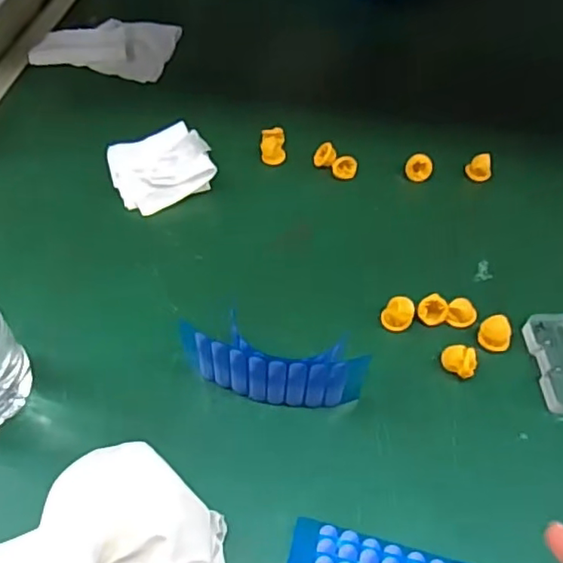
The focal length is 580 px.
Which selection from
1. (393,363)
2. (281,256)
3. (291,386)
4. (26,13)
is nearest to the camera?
(291,386)

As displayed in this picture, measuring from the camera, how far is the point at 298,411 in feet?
1.193

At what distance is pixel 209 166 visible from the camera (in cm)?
47.5

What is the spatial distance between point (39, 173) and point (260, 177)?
193 millimetres

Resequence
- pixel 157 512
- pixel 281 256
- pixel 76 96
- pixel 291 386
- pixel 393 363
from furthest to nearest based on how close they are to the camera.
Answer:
pixel 76 96 → pixel 281 256 → pixel 393 363 → pixel 291 386 → pixel 157 512

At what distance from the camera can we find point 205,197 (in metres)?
0.486

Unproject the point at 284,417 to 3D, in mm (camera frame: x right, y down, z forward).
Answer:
(1, 85, 362)

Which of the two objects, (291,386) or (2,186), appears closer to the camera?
(291,386)

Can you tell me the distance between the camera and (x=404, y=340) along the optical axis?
0.403 m

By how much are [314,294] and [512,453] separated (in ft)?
0.543

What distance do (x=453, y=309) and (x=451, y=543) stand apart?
0.154 m

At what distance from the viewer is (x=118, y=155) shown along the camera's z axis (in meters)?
0.491

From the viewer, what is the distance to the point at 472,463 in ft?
1.157

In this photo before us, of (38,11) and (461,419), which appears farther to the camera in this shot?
(38,11)

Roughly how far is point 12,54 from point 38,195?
221mm

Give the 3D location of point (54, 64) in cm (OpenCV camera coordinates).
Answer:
(-23.3, -22.2, 59.4)

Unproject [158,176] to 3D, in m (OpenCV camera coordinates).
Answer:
(-0.099, -0.083, 0.462)

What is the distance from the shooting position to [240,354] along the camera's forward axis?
33.6 cm

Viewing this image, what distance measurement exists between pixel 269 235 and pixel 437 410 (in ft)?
0.611

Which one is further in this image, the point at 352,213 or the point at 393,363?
the point at 352,213

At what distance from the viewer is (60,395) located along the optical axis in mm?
363

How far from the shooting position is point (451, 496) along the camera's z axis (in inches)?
13.36

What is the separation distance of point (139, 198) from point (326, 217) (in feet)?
0.497
